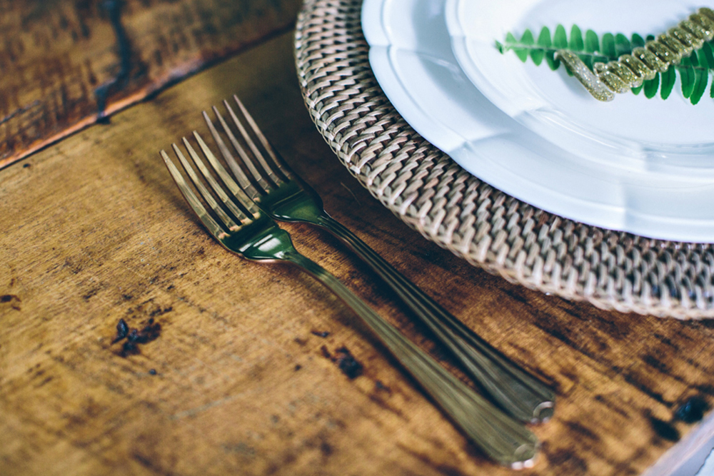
<question>How far away from the viewer does the fork tine at (193, 199) sit (inches)?</question>
<answer>10.6in</answer>
<question>What distance is there between the fork handle at (440, 382) and pixel (670, 22) (inches)?</question>
<answer>8.5in</answer>
<question>Compute the norm of the vector from the fork head at (226, 207) to pixel (443, 224). Measure in inches.</question>
<answer>4.0in</answer>
<question>The fork head at (226, 207) or the fork handle at (440, 382), which one's closer?</question>
<answer>The fork handle</answer>
<question>How far off is pixel (636, 247) from whoever took this picture (inches)?</question>
<answer>8.5in</answer>
<question>camera distance: pixel (670, 22) less than pixel (443, 224)? Reply YES or NO.</question>
<answer>NO</answer>
